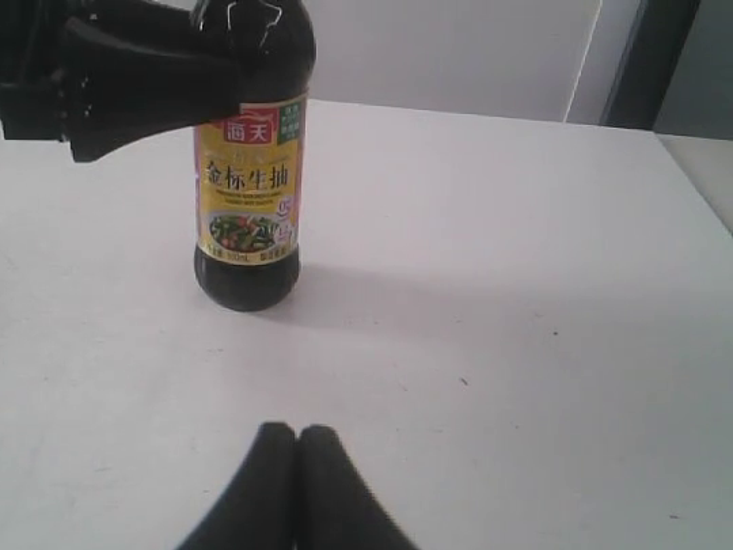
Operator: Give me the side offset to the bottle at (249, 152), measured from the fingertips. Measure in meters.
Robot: Estimate: 0.021 m to the left.
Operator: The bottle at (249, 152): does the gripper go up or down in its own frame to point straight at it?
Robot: Move up.
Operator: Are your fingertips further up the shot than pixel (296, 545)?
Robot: Yes.
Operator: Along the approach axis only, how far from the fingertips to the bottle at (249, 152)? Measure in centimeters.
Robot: Roughly 23.9 cm.
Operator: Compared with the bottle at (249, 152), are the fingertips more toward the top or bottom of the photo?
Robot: The fingertips are nearer the bottom of the photo than the bottle at (249, 152).
